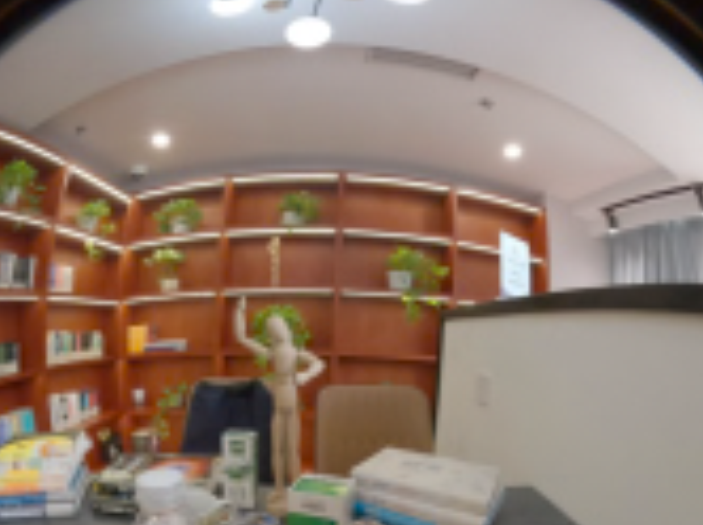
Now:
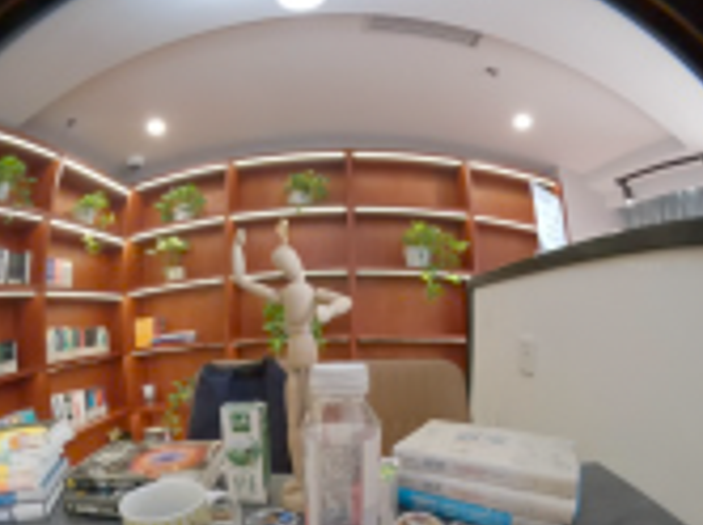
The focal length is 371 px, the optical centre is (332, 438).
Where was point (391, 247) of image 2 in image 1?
[376, 270]
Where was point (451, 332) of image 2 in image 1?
[425, 352]
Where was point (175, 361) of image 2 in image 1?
[166, 368]
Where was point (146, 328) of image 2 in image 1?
[139, 335]
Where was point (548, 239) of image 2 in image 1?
[511, 284]
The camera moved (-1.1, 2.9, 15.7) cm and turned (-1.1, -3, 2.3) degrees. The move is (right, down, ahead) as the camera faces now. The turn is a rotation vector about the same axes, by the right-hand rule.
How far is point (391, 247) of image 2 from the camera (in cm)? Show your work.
In image 1: (376, 270)
Lens distortion: too large to triangulate
Depth by eye ≈ 235.2 cm
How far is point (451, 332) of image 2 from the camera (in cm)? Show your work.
In image 1: (425, 352)
Lens distortion: too large to triangulate
Depth by eye ≈ 251.1 cm
